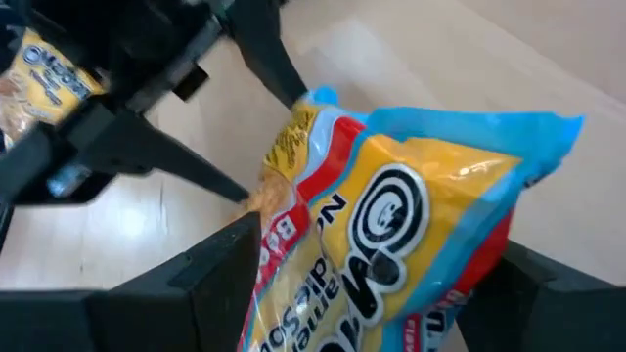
distance left right from fingers to the packet at (391,225)?
Answer:
0.009 meters to the right
in gripper frame, up/down to the packet at (391,225)?
Answer:
0.017 meters up
